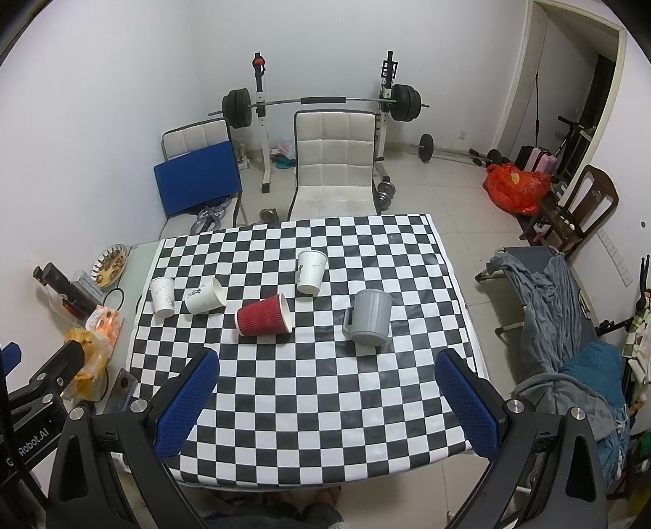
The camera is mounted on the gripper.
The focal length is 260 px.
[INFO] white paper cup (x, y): (205, 296)
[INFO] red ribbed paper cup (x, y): (263, 314)
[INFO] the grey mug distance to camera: 51 cm.
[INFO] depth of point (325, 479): 37 cm.
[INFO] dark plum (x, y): Can't see any dark plum.
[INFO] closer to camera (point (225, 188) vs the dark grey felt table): Not in view.
